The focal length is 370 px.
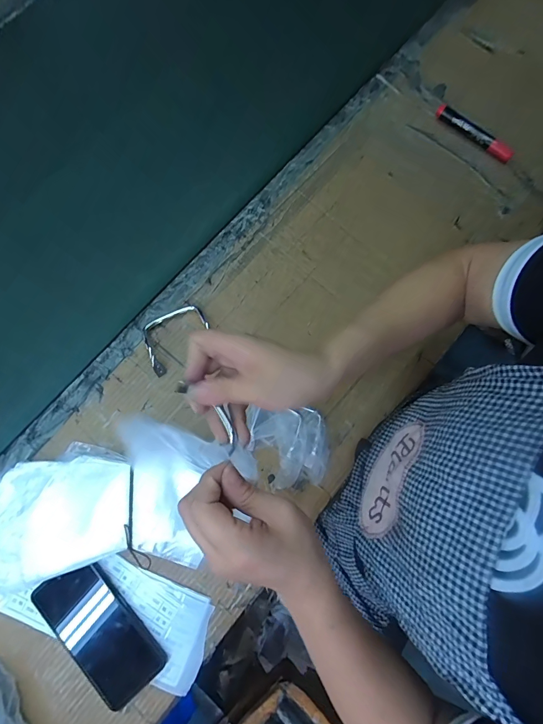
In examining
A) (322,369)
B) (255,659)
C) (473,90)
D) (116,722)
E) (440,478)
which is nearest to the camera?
(440,478)

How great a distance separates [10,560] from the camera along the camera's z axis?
16.14 inches

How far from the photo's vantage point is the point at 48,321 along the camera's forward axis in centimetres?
62.1

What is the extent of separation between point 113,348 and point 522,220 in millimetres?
588

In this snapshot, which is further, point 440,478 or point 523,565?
point 440,478

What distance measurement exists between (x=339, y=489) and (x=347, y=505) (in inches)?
0.99

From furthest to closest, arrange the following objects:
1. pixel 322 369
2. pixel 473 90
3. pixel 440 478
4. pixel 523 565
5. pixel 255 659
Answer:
pixel 255 659 > pixel 473 90 > pixel 322 369 > pixel 440 478 > pixel 523 565

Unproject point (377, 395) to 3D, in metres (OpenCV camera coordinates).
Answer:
(0.146, 0.047, 0.509)

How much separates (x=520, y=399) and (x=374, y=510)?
17.9cm

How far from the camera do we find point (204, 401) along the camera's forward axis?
1.009 feet

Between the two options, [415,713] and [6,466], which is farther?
[6,466]

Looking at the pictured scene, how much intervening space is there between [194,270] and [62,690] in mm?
539

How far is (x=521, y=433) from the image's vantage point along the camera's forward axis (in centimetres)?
23.6

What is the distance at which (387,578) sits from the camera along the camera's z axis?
1.009 feet

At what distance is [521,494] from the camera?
0.736 ft

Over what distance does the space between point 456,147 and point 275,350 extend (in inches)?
18.88

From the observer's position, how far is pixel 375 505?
0.366m

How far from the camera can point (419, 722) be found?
0.919 feet

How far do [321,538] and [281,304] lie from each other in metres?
0.326

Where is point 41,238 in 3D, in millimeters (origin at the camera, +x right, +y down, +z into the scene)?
(-370, -198, 586)

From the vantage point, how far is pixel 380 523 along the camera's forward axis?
1.121 ft

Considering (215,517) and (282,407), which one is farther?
(282,407)

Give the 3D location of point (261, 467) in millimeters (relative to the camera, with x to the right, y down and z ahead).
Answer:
(-13, 135, 465)
